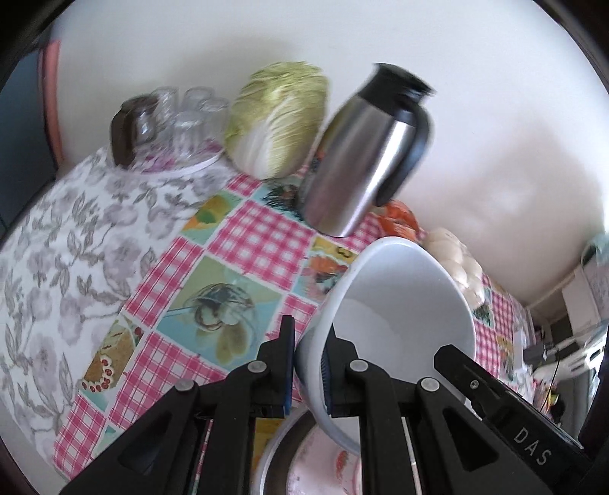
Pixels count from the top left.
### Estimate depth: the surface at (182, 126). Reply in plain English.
Around 0.300 meters.

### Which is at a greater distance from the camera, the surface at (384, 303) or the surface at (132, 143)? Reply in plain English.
That's the surface at (132, 143).

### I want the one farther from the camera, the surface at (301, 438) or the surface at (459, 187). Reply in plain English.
Farther: the surface at (459, 187)

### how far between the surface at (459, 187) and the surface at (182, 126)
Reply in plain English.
0.572 meters

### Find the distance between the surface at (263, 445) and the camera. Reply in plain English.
It's 0.188 meters away.

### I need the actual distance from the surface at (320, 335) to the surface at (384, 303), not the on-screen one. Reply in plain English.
My estimate is 0.085 meters.

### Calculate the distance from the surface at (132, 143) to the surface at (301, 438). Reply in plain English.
~0.501 meters

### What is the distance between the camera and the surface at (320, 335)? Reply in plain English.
Roughly 0.084 meters from the viewpoint.

